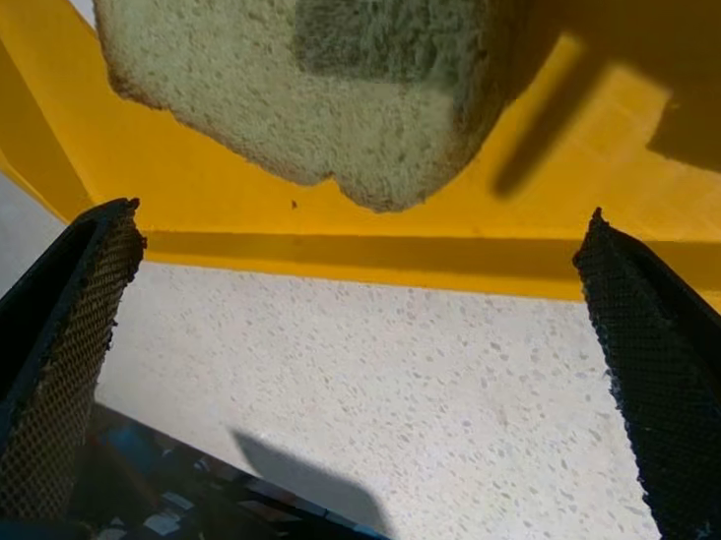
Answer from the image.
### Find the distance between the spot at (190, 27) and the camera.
0.155 m

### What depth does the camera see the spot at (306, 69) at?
0.138 m

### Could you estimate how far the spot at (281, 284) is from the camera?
0.263 m

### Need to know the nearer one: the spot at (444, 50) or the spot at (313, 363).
the spot at (444, 50)

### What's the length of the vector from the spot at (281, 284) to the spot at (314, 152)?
0.119 m

